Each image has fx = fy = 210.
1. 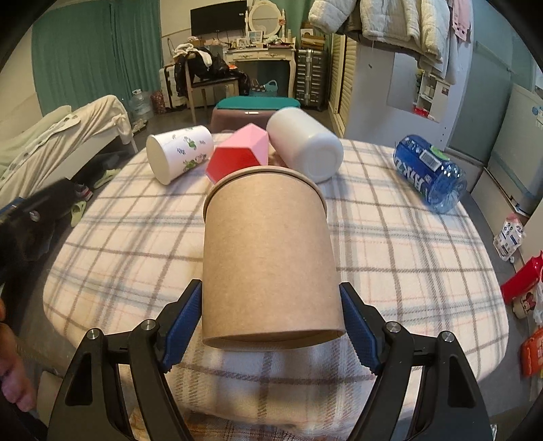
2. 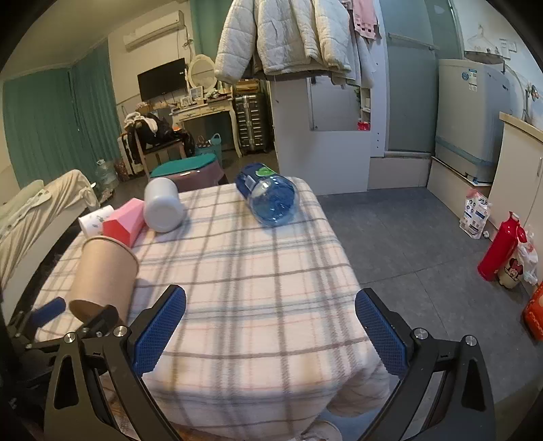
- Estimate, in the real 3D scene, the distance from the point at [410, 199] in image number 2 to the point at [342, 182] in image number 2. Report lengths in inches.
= 20.9
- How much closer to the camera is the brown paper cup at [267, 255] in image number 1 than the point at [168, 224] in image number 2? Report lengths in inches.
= 9.0
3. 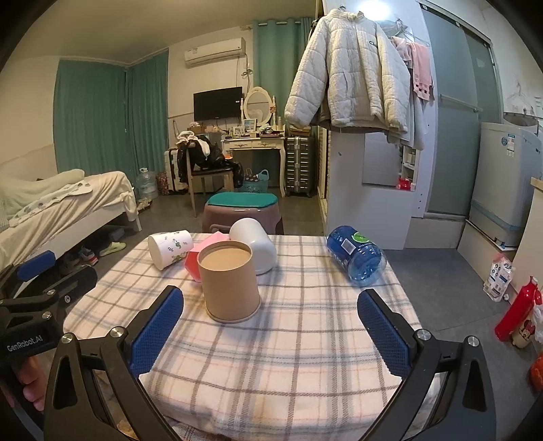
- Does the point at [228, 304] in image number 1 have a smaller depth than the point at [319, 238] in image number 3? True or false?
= True.
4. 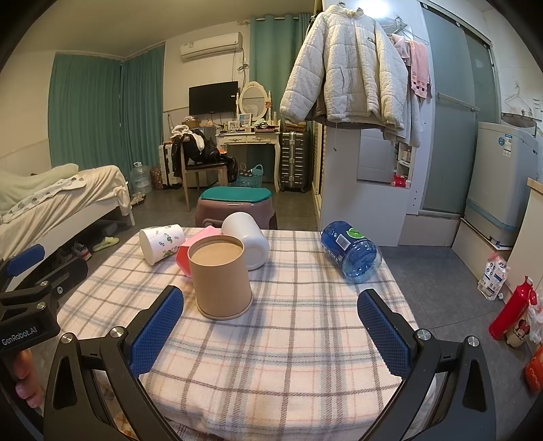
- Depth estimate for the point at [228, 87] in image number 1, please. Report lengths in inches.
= 85.4
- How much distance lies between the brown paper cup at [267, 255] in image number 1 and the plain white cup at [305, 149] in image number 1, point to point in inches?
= 6.3
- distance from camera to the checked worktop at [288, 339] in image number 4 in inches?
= 8.9
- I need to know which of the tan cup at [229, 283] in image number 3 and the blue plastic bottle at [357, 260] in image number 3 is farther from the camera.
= blue plastic bottle
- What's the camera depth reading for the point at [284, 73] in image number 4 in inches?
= 84.2
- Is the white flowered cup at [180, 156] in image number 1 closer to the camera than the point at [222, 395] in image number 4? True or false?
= False.
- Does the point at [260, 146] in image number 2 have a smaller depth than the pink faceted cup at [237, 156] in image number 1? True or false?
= False.
